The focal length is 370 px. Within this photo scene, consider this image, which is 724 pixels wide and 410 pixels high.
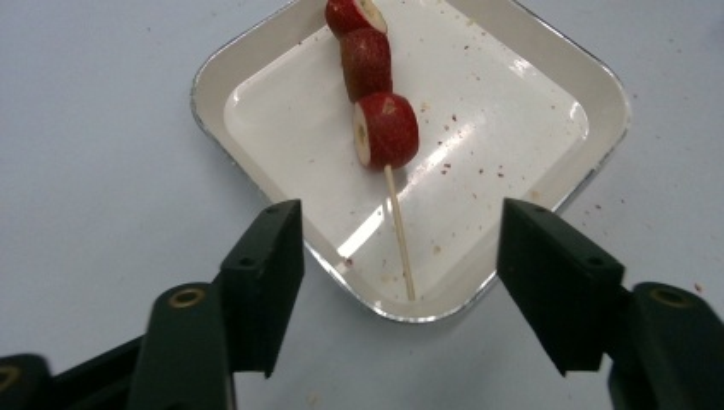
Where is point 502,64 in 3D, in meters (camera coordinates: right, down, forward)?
(0.070, -0.070, 0.184)

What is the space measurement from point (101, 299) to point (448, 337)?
0.136 meters

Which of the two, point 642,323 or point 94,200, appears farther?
point 94,200

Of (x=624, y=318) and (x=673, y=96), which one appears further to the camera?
(x=673, y=96)

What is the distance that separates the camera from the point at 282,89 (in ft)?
0.581

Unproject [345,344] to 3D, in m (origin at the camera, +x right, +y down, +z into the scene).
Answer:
(-0.006, 0.053, 0.140)

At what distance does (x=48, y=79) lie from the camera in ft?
0.594

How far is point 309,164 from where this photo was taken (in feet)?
0.536

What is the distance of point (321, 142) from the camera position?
167mm

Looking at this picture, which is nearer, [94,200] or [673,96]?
[94,200]

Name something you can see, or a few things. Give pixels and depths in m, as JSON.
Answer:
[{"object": "white tray", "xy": [547, 77], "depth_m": 0.182}, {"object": "skewer", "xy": [385, 128], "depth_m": 0.143}]

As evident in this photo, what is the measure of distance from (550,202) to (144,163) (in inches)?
6.95

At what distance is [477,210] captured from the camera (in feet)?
0.513

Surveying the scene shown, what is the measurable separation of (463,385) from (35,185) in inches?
7.78

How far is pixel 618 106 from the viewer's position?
0.524 feet

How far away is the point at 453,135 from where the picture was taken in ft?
0.553

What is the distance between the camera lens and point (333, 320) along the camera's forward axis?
14.3 cm

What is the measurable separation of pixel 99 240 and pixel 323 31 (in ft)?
0.465
